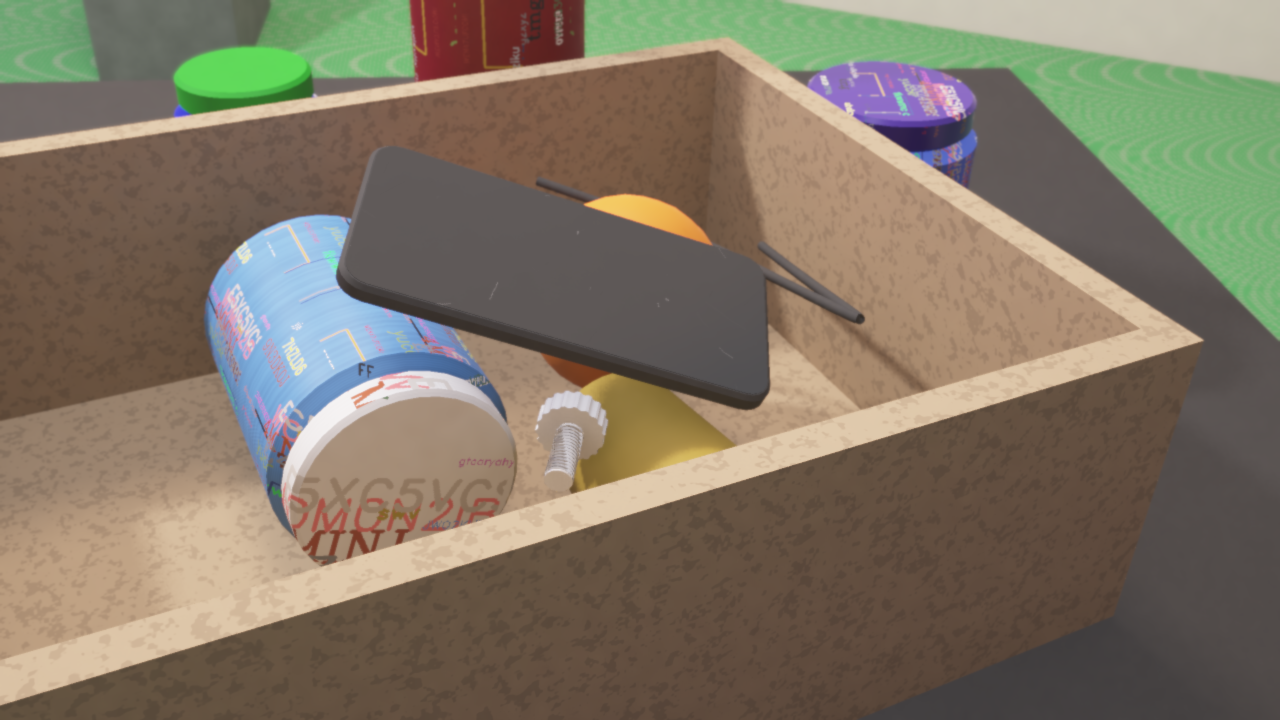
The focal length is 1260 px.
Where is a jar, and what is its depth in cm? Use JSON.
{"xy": [352, 401], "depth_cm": 41.5}
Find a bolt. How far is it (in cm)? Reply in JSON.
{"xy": [569, 435], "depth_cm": 42.5}
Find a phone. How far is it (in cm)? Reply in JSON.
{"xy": [557, 278], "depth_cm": 43.1}
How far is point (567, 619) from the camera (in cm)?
32.9
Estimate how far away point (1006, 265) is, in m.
0.452
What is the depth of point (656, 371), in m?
0.421
